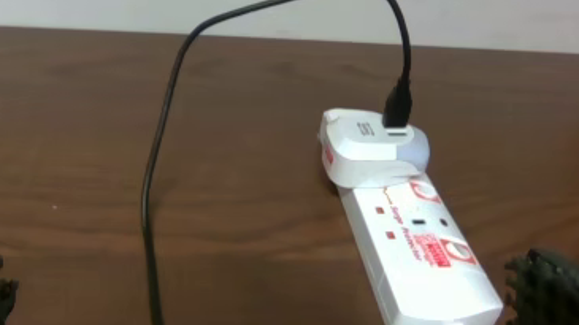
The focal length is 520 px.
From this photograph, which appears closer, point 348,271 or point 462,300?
point 462,300

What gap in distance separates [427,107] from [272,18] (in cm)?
21.2

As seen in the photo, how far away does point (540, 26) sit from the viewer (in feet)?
2.17

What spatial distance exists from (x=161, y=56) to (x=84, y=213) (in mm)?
252

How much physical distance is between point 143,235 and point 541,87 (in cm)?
47.2

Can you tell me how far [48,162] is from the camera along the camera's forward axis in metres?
0.38

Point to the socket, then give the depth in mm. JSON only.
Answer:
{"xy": [416, 254], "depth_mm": 314}

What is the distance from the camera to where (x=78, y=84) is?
475 mm

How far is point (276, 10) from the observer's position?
59.8cm

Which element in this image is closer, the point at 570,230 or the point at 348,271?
the point at 348,271

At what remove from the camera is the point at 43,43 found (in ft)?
1.75

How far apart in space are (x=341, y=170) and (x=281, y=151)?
8.9 centimetres

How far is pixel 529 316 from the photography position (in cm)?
9.0

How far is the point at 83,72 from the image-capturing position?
49.6 cm

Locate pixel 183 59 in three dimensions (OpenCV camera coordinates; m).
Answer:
(-0.115, -0.111, 0.542)

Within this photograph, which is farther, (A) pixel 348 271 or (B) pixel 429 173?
(B) pixel 429 173

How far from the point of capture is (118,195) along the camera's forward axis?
0.36 meters

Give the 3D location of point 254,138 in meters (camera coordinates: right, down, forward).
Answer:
(-0.030, -0.021, 0.436)

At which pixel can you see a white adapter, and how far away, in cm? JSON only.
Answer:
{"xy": [367, 141], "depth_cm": 34.8}

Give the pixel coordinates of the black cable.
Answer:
[146,211]
